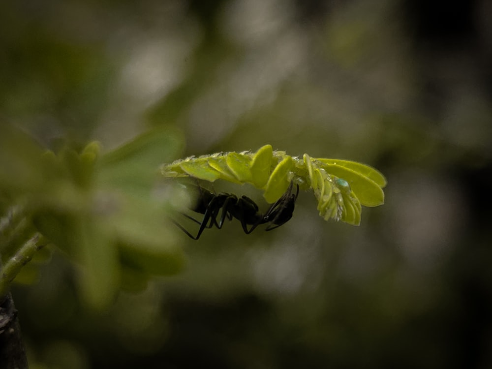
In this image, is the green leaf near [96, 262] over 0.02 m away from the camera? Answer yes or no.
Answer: Yes.
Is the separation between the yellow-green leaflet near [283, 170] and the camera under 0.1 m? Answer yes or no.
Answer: Yes.
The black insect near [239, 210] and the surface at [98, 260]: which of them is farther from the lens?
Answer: black insect near [239, 210]
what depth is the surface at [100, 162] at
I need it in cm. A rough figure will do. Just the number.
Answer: 6
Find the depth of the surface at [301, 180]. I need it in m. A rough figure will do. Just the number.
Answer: 0.06
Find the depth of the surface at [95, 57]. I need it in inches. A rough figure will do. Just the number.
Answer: 4
